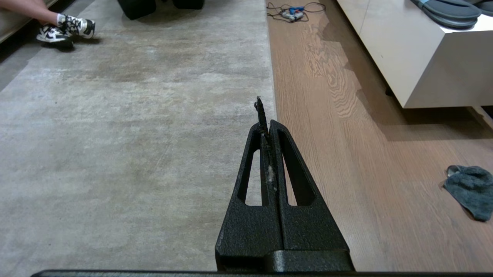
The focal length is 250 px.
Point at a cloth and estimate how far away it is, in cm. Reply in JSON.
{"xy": [470, 190], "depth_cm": 80.5}
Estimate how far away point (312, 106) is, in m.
1.13
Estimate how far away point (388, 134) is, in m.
1.00
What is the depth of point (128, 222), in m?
0.81
